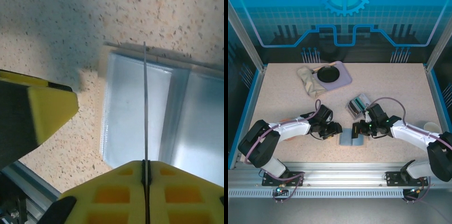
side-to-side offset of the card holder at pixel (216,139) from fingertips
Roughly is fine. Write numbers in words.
right: five centimetres
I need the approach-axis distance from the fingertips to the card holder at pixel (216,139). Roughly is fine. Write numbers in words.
five centimetres
